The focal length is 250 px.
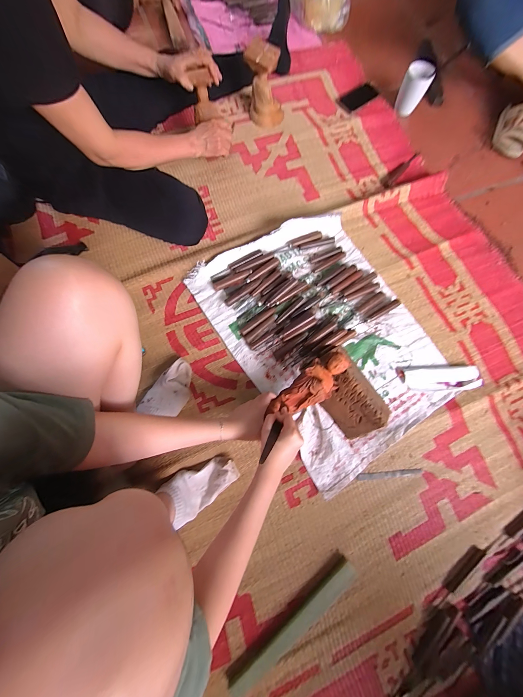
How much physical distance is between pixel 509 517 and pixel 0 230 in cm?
150.6

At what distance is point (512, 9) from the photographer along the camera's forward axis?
27.77 inches

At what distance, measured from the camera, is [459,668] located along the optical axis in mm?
499

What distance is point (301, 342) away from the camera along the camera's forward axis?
25.87 inches

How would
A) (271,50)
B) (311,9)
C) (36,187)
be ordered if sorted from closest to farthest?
(36,187)
(271,50)
(311,9)

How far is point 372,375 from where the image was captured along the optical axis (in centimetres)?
64.6

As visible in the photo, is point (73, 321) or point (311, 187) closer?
point (73, 321)

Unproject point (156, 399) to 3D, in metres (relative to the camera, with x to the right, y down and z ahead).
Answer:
(-0.254, 0.124, 0.594)

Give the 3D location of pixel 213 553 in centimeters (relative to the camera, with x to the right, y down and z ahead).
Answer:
(-6.8, 29.0, 34.8)

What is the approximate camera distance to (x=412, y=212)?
0.787 meters

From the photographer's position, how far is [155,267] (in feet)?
2.263

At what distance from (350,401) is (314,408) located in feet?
0.299

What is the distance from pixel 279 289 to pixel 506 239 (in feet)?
2.438

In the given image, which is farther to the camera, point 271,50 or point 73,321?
point 271,50

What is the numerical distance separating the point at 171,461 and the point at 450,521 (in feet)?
2.187

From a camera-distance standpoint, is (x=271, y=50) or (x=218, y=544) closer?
(x=218, y=544)

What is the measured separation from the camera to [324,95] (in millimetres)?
892

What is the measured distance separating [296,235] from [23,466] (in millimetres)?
737

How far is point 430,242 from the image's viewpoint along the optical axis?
2.467 feet

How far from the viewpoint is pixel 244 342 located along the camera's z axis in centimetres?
65.9

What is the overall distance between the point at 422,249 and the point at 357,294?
10.55 inches

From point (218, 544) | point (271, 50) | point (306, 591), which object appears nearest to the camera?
point (218, 544)

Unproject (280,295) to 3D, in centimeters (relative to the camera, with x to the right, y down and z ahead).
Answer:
(5.2, -14.3, 66.6)
